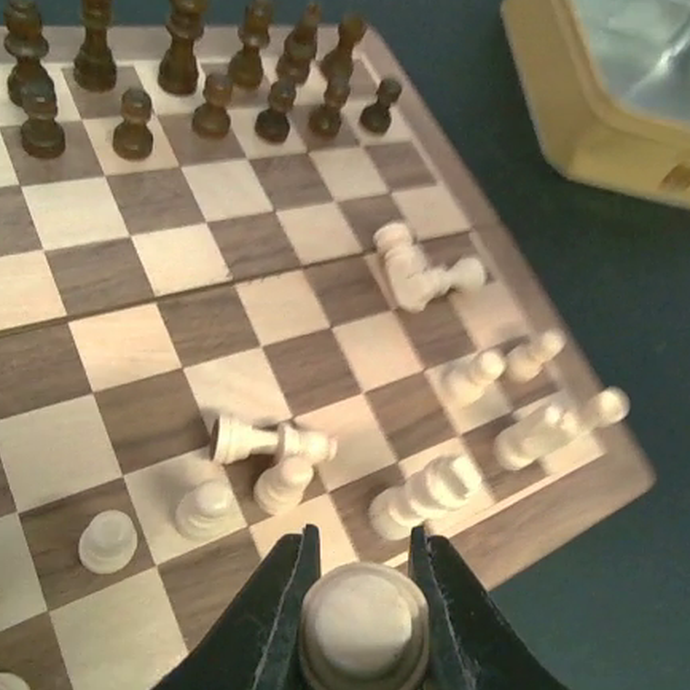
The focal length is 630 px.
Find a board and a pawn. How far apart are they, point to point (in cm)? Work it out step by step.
Board: pixel (96, 300), depth ~ 21.9 cm
Pawn: pixel (131, 137), depth ~ 24.4 cm
Offset in the image plane ~ 6.6 cm
Depth offset = 24.4 - 21.9 = 2.5 cm
Straight-line distance = sqrt(offset in the image plane**2 + depth offset**2) = sqrt(6.6**2 + 2.5**2) = 7.1 cm
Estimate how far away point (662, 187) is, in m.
0.413
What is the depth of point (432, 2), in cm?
43.8
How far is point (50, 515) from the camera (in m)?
0.183
